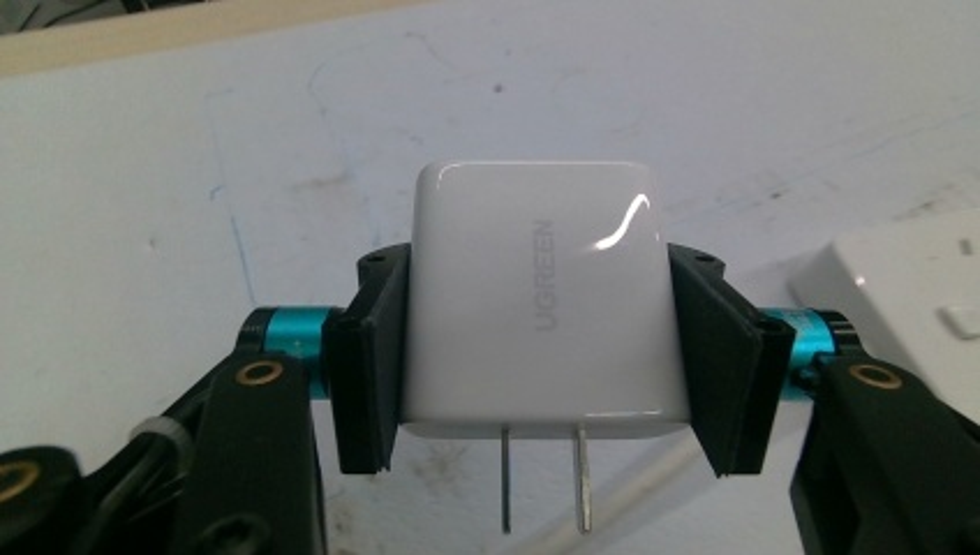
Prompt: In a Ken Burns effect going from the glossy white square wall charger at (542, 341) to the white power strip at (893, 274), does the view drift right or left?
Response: right

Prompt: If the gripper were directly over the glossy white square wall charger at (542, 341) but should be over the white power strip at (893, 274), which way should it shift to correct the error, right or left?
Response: right

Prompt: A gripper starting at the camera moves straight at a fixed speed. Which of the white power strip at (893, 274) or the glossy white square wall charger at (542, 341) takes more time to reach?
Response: the white power strip

